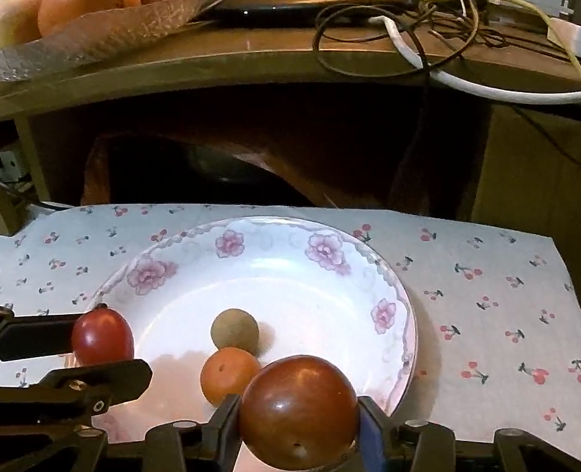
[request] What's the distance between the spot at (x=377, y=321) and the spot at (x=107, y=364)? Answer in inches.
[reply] approx. 5.3 in
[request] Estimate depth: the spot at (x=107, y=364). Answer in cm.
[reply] approx. 15.3 cm
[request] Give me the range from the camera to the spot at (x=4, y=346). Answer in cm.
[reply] approx. 14.6 cm
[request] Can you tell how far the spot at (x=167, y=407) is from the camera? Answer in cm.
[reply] approx. 20.4 cm
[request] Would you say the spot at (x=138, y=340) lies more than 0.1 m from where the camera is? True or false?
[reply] true
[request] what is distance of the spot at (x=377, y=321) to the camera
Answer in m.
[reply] approx. 0.220 m
